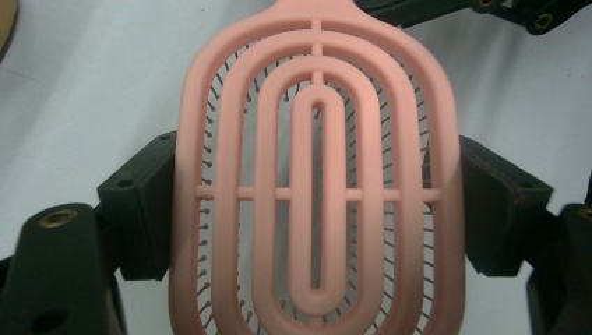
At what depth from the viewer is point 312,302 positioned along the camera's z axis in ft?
0.241

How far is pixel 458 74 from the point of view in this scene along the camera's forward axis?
0.152 meters

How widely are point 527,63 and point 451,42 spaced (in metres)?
0.039

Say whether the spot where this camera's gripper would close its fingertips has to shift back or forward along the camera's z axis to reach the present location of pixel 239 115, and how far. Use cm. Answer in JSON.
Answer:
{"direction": "back", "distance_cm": 2.8}

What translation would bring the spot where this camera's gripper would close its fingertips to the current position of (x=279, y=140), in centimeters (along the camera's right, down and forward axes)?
(-1.2, -0.8, 3.4)

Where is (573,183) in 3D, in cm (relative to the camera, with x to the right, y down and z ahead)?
(13.2, 0.7, 14.3)

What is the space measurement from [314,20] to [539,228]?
7.6 centimetres

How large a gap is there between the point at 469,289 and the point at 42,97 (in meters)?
0.223

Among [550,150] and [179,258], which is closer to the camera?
[179,258]

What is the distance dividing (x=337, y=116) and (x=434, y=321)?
57 millimetres

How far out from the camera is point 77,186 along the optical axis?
142 millimetres

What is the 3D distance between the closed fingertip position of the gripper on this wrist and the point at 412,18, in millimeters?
63

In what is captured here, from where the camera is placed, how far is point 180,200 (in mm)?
79

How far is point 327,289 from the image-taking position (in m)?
0.074

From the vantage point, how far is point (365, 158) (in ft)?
0.254

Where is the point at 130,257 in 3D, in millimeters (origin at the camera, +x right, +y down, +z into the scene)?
(-38, 20, 68)

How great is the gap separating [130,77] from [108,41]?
2.4 centimetres

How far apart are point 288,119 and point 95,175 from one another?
0.312 feet

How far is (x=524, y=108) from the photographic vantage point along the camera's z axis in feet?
0.489

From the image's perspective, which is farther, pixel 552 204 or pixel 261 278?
pixel 552 204

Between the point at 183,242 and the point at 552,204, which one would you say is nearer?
the point at 183,242

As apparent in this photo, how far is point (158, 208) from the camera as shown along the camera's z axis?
0.236 feet

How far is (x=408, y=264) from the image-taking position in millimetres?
74

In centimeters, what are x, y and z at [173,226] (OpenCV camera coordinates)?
(-3.1, 1.5, 7.8)

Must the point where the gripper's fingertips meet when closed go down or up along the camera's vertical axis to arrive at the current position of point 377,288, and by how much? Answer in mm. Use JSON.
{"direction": "down", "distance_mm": 34}
